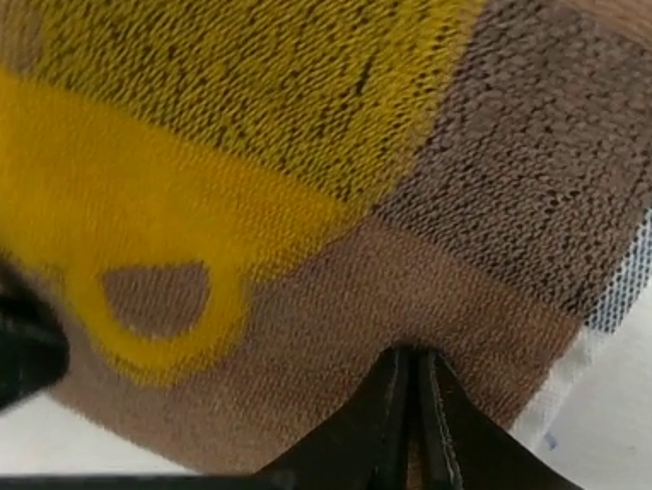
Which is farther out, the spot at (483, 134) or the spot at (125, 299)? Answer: the spot at (125, 299)
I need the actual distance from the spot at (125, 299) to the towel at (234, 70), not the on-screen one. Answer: 5.7 cm
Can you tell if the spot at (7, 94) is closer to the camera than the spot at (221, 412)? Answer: yes
